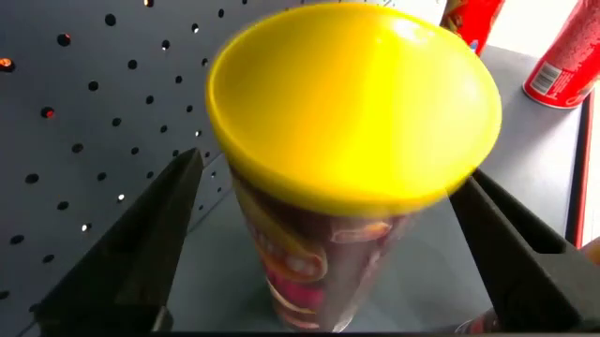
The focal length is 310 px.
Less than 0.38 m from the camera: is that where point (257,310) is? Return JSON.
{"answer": true}
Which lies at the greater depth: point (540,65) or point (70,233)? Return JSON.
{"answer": "point (540,65)"}
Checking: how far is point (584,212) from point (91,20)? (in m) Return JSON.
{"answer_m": 0.416}
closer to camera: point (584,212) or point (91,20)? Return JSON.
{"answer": "point (91,20)"}
